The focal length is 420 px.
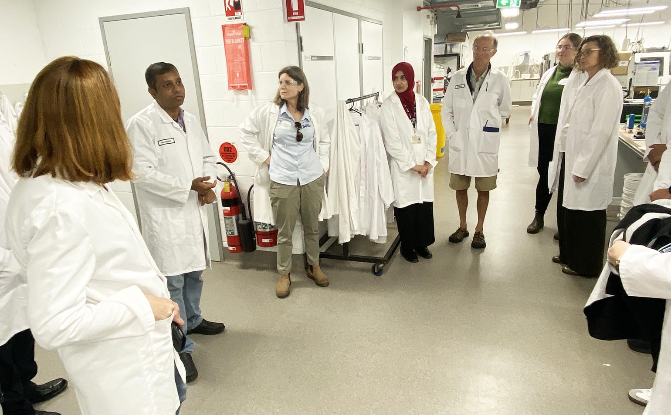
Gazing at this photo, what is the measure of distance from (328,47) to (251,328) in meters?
2.45

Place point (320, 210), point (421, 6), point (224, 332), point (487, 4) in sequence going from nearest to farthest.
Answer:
point (224, 332), point (320, 210), point (421, 6), point (487, 4)

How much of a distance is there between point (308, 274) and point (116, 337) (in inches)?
90.6

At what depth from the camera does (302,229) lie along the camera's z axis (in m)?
3.42

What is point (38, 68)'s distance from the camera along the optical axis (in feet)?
11.5

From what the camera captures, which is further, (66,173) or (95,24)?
(95,24)

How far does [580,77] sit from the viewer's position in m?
3.05

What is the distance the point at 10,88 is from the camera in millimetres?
3143

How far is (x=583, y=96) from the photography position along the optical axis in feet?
9.23

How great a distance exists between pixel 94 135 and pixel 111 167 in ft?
0.30

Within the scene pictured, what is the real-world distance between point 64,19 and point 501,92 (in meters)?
3.65

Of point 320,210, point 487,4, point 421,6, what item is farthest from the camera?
point 487,4

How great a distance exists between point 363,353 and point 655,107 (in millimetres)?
2408

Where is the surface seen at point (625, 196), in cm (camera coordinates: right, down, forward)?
(263, -10, 377)

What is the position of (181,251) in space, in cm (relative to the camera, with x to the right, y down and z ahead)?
(-83, 24, 223)

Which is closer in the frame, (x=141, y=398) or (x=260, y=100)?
(x=141, y=398)

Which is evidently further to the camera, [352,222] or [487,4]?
[487,4]

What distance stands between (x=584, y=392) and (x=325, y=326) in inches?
56.3

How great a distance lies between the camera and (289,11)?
2982 mm

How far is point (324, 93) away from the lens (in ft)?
12.0

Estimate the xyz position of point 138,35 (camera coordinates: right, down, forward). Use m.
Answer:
(-1.55, -1.35, 3.27)

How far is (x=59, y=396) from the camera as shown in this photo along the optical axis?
2150 mm

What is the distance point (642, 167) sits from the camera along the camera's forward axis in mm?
4539
